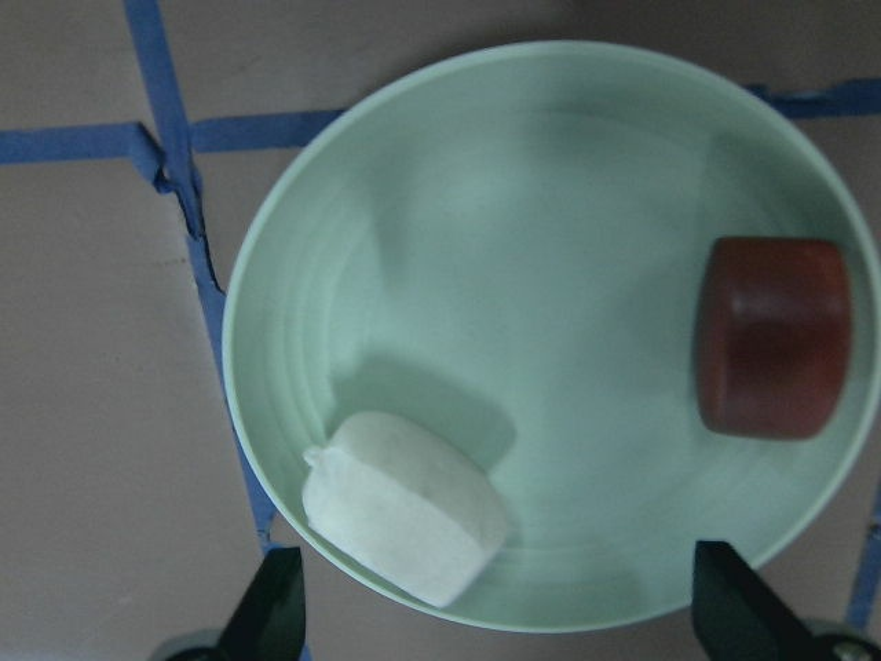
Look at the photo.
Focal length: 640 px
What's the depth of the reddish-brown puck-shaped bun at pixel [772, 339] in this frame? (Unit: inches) 6.6 in
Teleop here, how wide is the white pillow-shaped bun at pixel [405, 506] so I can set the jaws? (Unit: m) 0.062 m
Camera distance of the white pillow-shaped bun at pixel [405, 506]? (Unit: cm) 19.1 cm
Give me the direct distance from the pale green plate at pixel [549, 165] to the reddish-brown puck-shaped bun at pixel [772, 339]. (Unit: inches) 3.0 in
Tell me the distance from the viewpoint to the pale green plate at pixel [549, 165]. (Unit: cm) 18.6 cm
